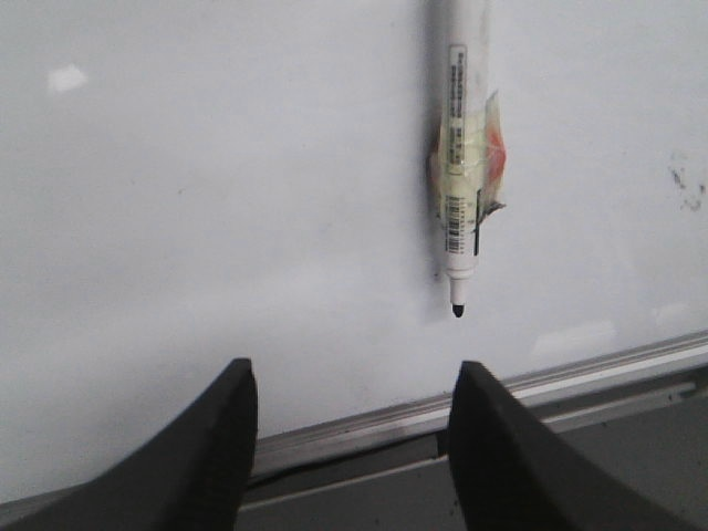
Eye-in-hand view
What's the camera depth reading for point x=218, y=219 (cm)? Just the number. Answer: 21.4
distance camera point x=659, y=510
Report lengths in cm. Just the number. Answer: 6.7
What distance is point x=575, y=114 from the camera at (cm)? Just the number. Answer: 21.0
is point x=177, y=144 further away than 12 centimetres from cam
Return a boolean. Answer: true
